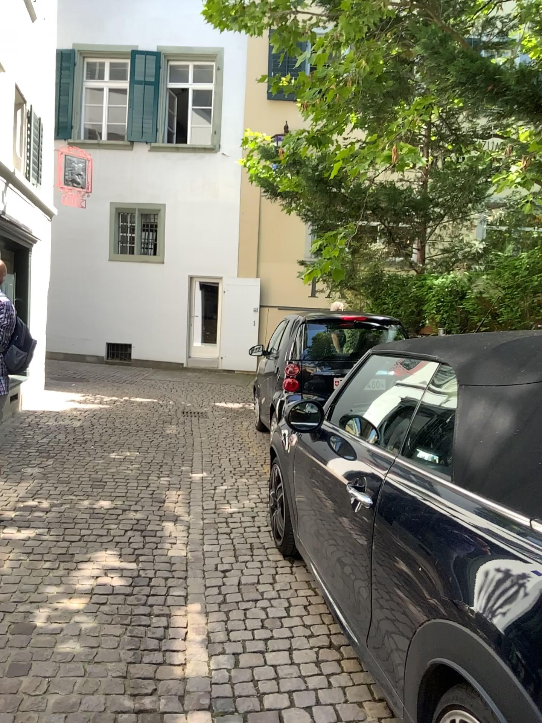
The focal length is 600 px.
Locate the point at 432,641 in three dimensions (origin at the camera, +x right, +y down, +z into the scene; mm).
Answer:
(403, 710, 1516)

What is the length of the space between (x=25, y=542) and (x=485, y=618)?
10.2ft

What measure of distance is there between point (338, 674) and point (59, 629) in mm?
1254

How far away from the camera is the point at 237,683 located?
2375 mm

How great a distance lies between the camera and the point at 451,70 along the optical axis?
14.1ft

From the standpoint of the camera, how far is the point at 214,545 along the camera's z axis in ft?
12.4

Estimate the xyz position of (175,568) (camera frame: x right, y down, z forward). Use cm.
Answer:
(-56, 119, 344)

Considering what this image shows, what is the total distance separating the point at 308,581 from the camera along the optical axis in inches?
130

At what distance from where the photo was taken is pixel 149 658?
2527 mm

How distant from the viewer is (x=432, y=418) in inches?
73.3

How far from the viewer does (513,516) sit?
141 cm

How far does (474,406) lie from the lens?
1740mm

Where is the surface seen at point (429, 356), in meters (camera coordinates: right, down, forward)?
(0.54, -0.01, 2.06)

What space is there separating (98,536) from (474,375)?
9.33 ft

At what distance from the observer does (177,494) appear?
187 inches

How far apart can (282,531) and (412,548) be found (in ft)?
7.45

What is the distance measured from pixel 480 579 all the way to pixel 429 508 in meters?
0.32
